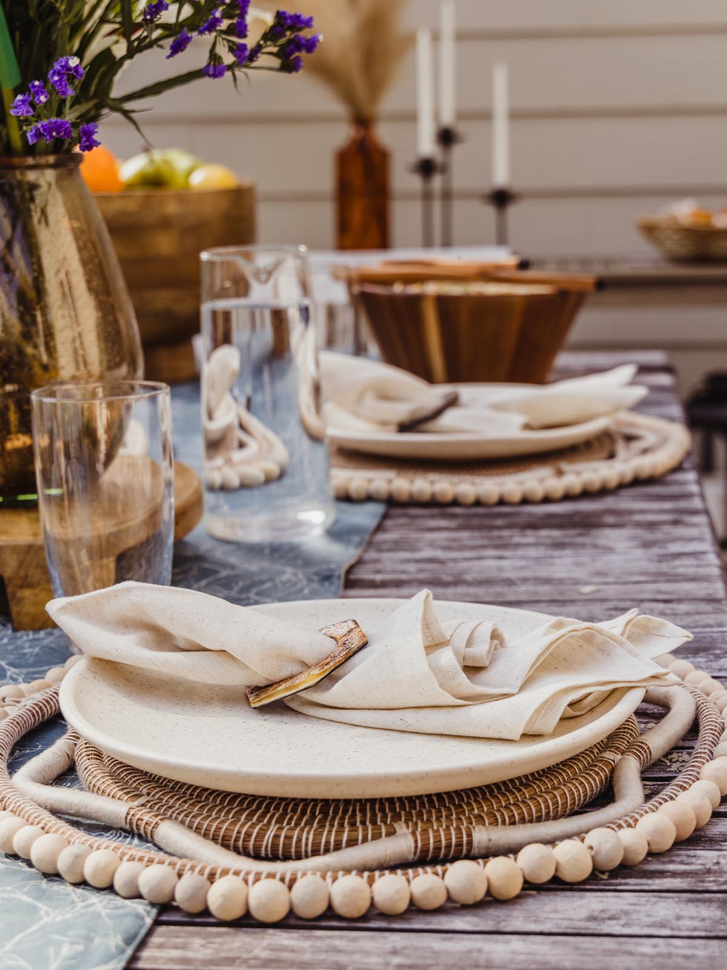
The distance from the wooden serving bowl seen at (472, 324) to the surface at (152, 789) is 0.86 metres.
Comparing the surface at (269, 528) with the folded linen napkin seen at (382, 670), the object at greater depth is the surface at (269, 528).
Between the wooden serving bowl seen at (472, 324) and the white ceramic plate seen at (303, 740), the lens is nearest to the white ceramic plate.
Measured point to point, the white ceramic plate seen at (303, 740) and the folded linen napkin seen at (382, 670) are 0.06 metres apart.
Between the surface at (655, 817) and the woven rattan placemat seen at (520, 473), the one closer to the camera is the surface at (655, 817).
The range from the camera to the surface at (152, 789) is 0.96 metres.
